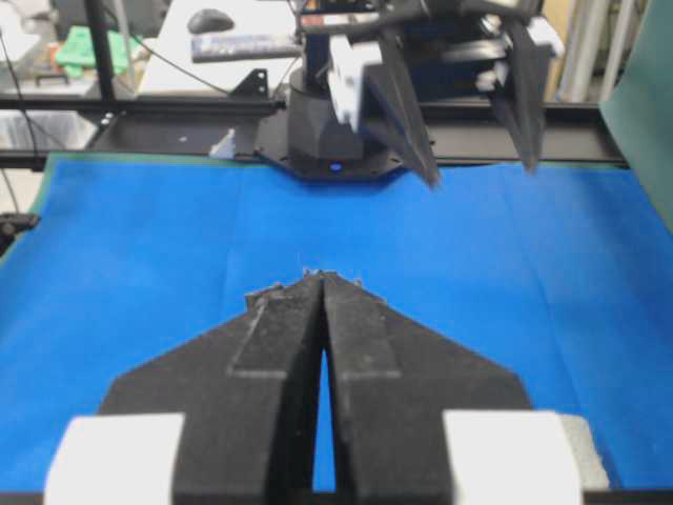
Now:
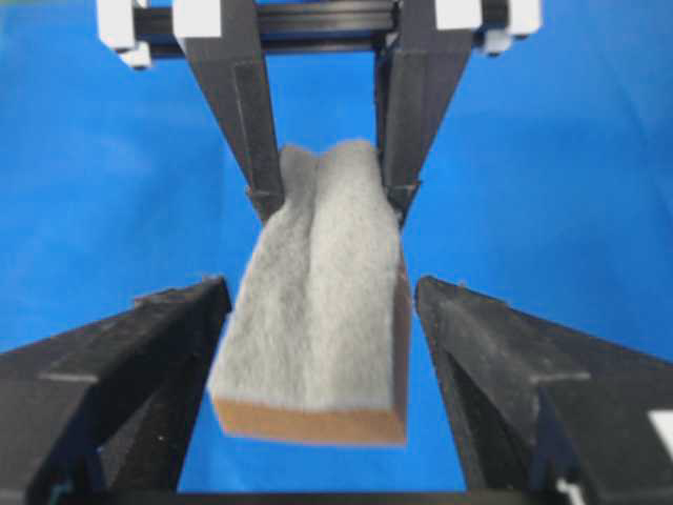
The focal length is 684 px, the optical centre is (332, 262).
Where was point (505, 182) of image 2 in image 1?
[440, 324]
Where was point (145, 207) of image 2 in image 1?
[154, 314]
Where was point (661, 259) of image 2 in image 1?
[555, 388]
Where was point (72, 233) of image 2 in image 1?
[91, 325]
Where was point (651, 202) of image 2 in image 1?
[549, 349]
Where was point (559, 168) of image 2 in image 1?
[482, 319]
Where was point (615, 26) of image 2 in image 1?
[531, 230]
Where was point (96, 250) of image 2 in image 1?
[109, 340]
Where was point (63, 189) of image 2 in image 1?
[88, 294]
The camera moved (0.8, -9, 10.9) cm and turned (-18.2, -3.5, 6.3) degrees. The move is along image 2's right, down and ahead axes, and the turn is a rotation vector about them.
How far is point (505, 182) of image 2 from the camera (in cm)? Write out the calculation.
Same point in image 1: (440, 324)
Lens distortion: small
Corrected for the turn = (440, 324) rotated by (18.2, 3.5, -6.3) degrees = (481, 88)
Parallax in y = 88 - 182 = -94 px
Pixels from centre = 88 - 262 = -174 px
Depth = (focal length * move down - pixels from centre * move ahead) / parallax = (684 * (-9) - (-174) * 10.9) / (-94) = (-6156 - (-1896.6)) / (-94) = -4259.4 / (-94) = 45.3 cm
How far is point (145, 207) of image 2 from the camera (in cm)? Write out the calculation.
Same point in image 1: (154, 314)
Lens distortion: small
Corrected for the turn = (154, 314) rotated by (18.2, 3.5, -6.3) degrees = (189, 112)
Parallax in y = 112 - 207 = -95 px
Pixels from centre = 112 - 262 = -150 px
Depth = (focal length * move down - pixels from centre * move ahead) / parallax = (684 * (-9) - (-150) * 10.9) / (-95) = (-6156 - (-1635)) / (-95) = -4521 / (-95) = 47.6 cm
